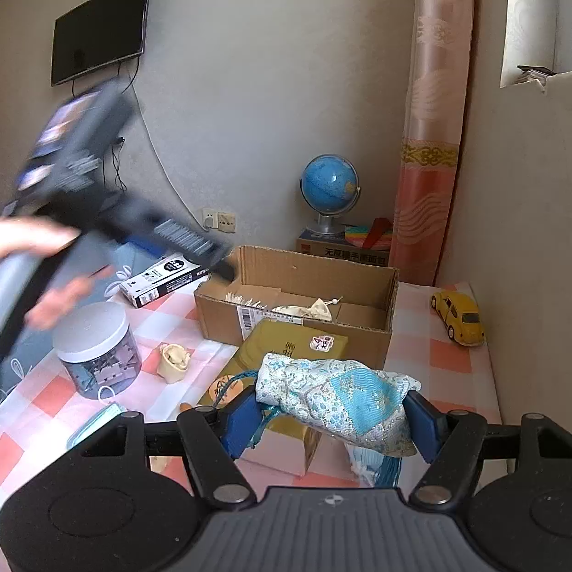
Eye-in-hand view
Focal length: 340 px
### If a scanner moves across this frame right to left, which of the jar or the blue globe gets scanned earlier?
the blue globe

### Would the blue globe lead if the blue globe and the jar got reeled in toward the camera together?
no

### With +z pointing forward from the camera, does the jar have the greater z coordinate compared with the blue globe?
no

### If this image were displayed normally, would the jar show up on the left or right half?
left

